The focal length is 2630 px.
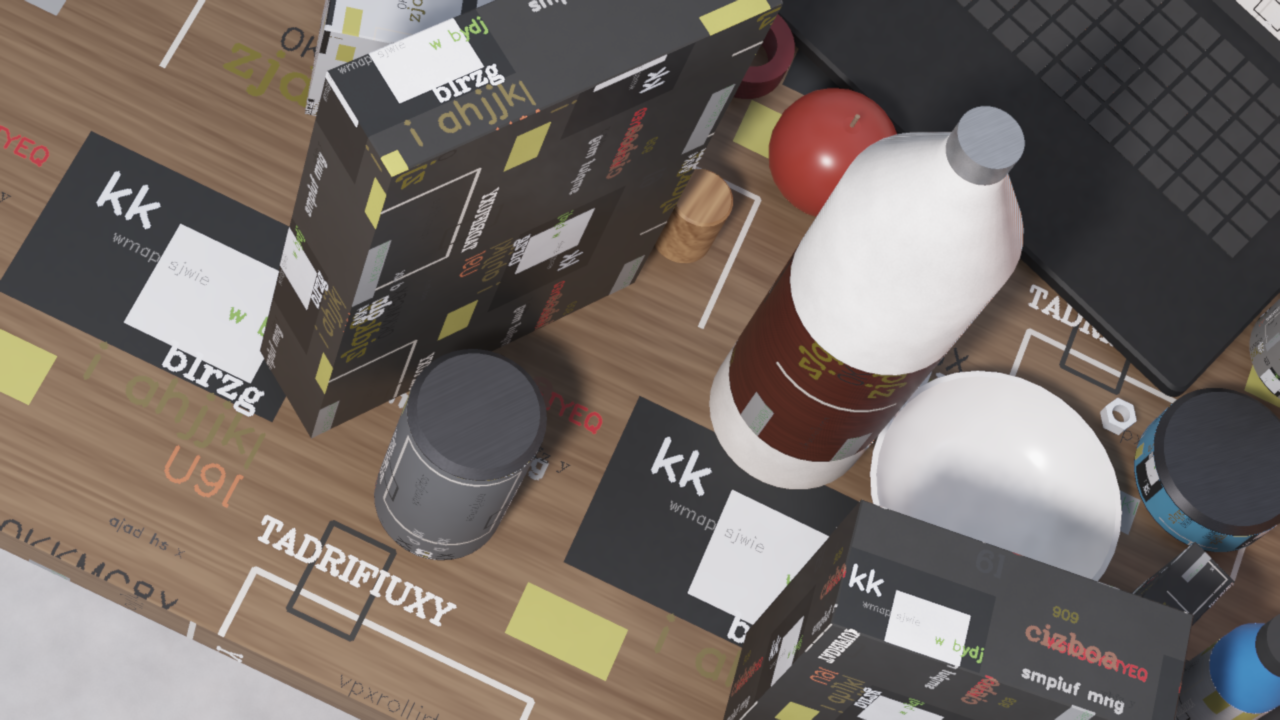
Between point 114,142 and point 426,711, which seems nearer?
point 426,711

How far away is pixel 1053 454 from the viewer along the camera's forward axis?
1404 millimetres

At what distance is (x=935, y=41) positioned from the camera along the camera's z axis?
149.6cm

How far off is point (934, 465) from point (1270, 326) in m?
0.21

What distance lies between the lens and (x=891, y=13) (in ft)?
4.91

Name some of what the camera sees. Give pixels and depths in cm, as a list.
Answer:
- can (459, 453): 121.1 cm

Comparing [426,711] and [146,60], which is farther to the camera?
[146,60]

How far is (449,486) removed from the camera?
4.013ft

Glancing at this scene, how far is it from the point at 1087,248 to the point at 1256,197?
114 millimetres

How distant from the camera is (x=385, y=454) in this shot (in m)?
1.33

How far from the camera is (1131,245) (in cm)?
147.1

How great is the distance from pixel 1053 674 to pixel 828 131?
364 mm

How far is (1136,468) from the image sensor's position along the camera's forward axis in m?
1.42

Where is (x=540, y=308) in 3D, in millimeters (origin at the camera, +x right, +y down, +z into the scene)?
(-51, -26, 1349)

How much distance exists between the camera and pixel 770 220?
1.44m

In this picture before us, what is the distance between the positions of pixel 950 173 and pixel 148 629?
1100mm

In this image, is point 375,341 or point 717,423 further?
point 717,423

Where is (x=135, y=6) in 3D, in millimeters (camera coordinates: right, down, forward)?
(-269, -189, 1403)
